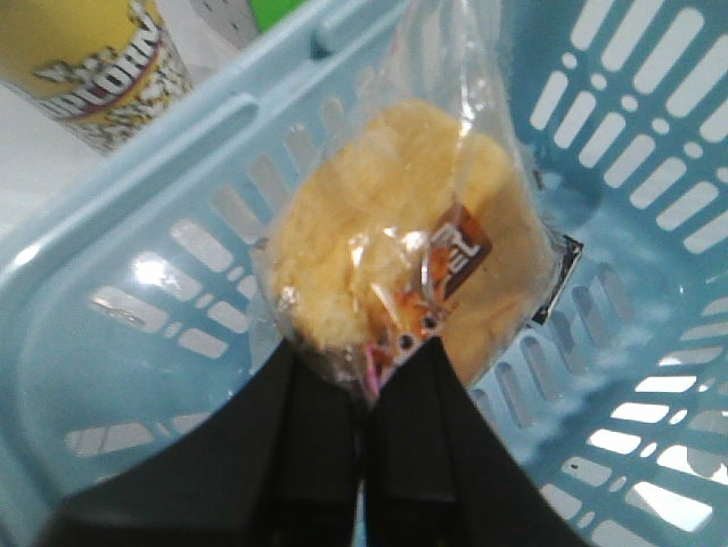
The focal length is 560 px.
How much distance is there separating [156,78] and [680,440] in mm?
333

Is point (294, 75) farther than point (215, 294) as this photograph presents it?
No

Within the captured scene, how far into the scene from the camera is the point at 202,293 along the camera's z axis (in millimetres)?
261

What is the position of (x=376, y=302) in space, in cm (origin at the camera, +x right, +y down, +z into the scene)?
(0.2, 0.5, 9.8)

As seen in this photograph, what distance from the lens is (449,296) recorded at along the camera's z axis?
0.367 feet

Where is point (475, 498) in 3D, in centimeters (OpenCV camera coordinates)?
(1.4, 2.8, 7.1)

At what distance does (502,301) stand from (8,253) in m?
0.15

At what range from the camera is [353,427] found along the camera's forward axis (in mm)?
90

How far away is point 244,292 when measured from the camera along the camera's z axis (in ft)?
0.96

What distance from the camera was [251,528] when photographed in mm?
62

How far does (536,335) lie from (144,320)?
0.716 feet

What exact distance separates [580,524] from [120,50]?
1.045 feet

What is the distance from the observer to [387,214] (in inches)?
4.16

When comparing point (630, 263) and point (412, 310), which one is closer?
point (412, 310)

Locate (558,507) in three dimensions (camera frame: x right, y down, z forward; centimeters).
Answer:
(8.8, 10.5, 25.8)

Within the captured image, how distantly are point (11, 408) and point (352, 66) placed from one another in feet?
0.55

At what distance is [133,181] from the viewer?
18.5 cm

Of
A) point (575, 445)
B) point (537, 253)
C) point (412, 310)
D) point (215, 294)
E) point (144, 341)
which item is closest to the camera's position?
point (412, 310)

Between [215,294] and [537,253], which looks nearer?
[537,253]

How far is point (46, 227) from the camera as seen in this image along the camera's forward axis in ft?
0.59

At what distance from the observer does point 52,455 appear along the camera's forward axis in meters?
0.18

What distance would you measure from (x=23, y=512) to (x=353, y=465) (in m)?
0.13

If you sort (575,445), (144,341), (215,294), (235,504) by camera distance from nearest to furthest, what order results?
(235,504) → (144,341) → (215,294) → (575,445)
